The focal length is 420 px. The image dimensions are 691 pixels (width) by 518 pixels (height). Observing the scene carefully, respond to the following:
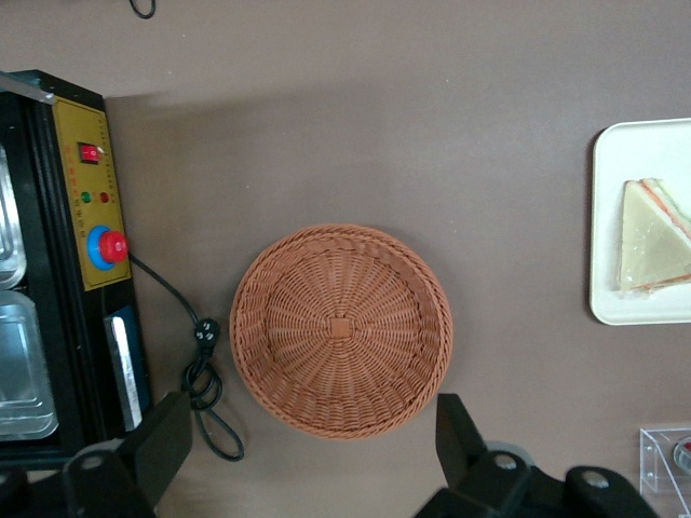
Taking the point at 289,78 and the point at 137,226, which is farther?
the point at 137,226

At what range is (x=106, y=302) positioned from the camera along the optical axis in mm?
542

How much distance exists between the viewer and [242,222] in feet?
1.93

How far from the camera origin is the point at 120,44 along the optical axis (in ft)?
1.86

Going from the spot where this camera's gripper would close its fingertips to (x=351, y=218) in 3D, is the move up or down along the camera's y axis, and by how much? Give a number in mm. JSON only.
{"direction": "up", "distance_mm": 116}

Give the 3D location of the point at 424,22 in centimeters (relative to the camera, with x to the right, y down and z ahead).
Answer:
(9.8, -31.1, 53.4)

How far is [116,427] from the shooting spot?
1.791 ft

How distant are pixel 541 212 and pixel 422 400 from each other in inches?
11.69

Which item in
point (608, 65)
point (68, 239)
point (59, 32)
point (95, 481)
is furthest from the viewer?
point (59, 32)

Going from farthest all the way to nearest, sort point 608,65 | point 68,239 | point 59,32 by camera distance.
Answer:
point 59,32 > point 608,65 > point 68,239

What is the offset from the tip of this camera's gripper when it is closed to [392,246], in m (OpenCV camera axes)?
(0.067, -0.075, 0.357)

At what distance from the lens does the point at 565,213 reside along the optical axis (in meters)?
0.56

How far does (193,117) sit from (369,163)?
250 mm

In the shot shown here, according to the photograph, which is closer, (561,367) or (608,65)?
(608,65)

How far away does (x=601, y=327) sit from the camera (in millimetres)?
575

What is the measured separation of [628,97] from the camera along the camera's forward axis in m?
0.53

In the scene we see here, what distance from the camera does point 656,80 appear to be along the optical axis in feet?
1.72

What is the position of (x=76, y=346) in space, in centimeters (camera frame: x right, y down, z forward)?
(-32.6, 9.8, 49.7)

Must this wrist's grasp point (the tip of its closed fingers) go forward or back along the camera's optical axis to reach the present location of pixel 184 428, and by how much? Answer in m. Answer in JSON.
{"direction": "back", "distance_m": 0.020}

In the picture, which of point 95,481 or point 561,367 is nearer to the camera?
point 95,481

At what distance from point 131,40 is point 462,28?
0.44 metres

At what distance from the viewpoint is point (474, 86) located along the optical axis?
54.1 centimetres

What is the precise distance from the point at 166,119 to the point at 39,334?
1.040ft

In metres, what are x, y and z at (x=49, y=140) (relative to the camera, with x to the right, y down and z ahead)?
(-0.329, -0.136, 0.457)

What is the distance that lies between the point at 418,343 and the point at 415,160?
9.85 inches

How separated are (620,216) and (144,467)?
612 mm

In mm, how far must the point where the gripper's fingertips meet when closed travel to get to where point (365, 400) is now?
453
